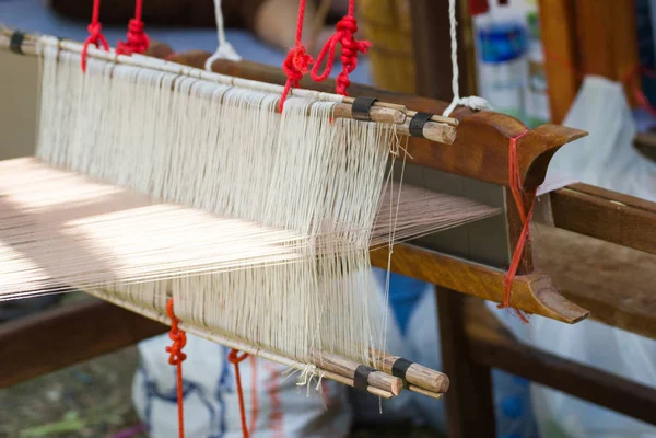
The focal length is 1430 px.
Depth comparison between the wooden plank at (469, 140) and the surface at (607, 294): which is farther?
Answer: the surface at (607, 294)
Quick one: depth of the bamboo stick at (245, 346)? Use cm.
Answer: 128.0 centimetres
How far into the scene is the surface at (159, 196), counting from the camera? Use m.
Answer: 1.355 metres
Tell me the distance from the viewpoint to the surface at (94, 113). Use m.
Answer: 1.445 metres
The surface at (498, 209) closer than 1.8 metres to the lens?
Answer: yes
